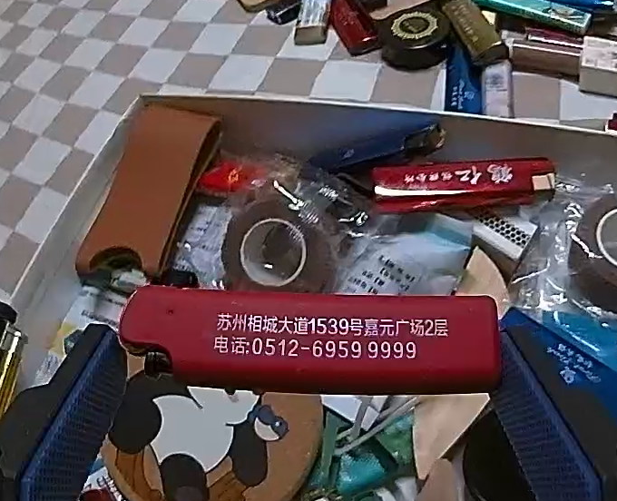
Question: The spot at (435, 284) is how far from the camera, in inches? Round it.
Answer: Roughly 9 inches from the viewpoint.

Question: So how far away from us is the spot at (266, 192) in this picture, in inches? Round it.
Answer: Somewhere near 9 inches.

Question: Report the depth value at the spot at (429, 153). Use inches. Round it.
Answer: The camera is 10 inches from the spot at (429, 153).

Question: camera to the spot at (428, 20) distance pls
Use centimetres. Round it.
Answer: Maybe 34 centimetres.

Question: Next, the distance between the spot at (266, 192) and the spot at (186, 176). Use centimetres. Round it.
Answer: Best guess: 6 centimetres.

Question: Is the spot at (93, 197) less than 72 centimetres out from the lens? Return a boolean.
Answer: True

